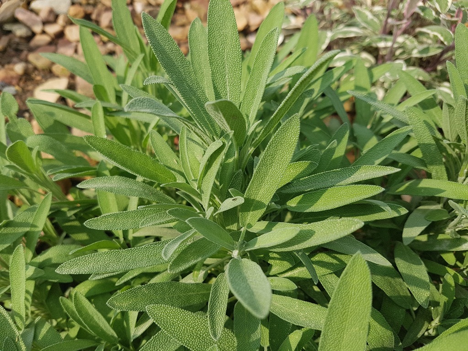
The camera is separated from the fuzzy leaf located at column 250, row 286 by 8.7 in.
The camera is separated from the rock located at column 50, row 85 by 22.3 in.
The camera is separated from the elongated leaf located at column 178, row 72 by 10.9 in.
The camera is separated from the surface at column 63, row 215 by 14.3 in.
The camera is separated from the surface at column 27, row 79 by 22.9 in.
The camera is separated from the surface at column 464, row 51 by 12.6 in.
